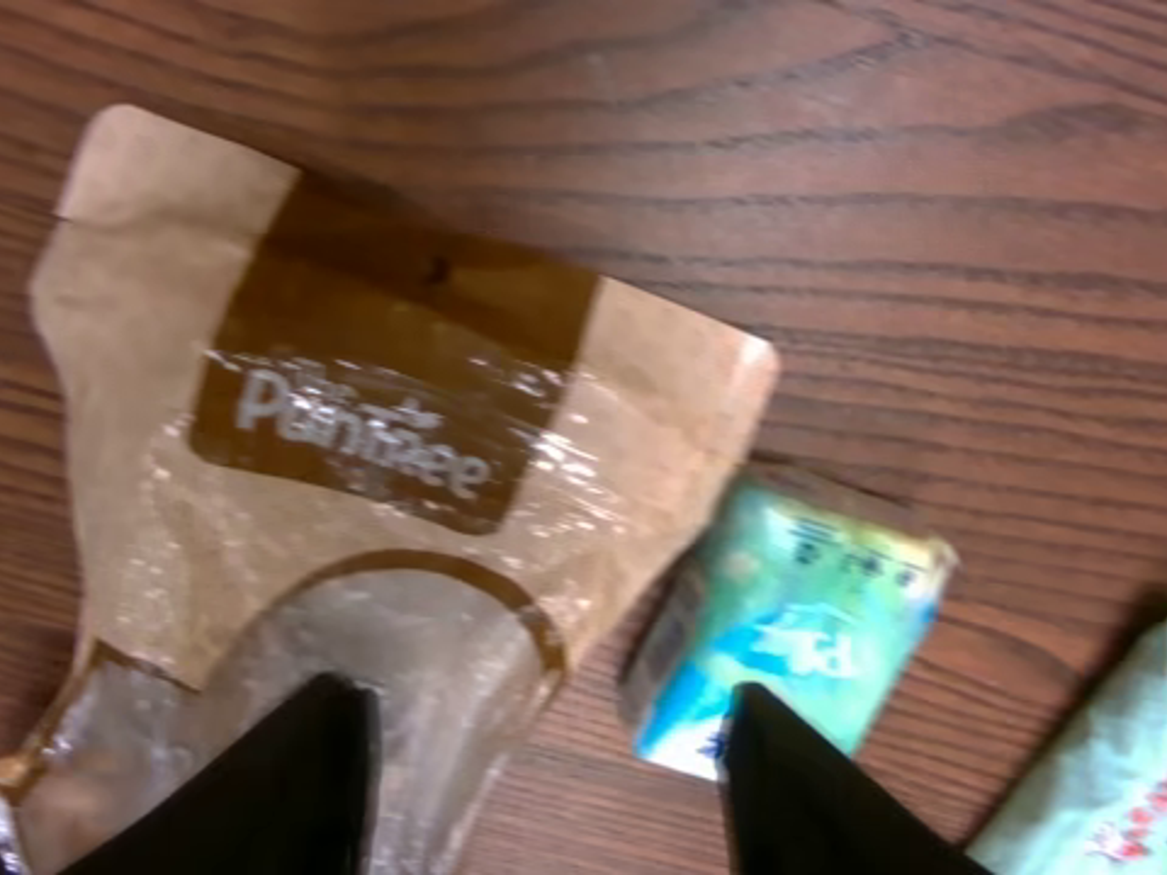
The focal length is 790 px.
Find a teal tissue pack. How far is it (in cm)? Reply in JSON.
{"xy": [808, 584], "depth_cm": 17.2}
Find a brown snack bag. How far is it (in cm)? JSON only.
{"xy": [412, 428], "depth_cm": 16.7}
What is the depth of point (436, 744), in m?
0.190
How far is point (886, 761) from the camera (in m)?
0.221
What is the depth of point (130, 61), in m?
0.166
